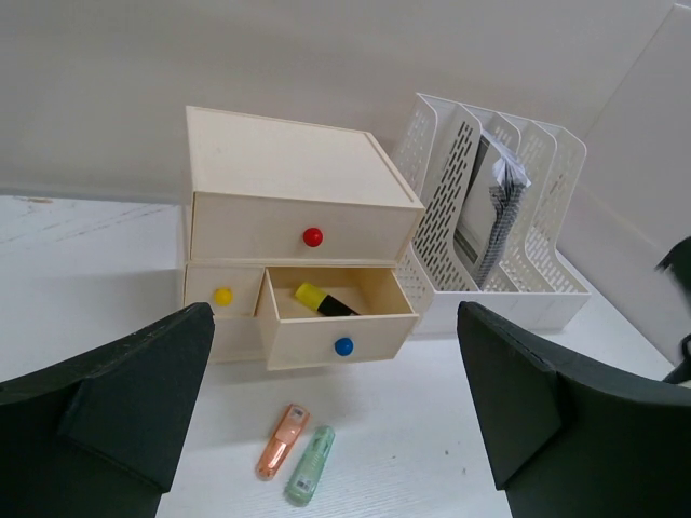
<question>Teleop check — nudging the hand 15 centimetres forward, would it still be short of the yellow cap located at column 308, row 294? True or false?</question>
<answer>True.</answer>
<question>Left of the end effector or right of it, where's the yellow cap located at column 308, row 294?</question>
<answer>My answer: left.</answer>
